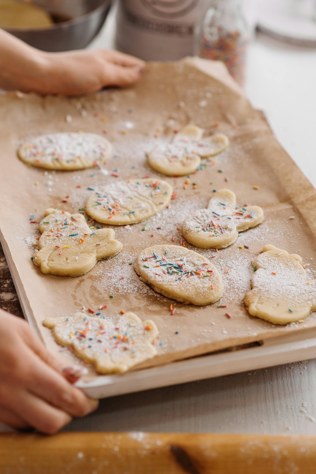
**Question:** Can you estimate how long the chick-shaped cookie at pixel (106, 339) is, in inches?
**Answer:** 3.1 inches.

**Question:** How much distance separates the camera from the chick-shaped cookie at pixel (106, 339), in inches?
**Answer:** 18.5 inches.

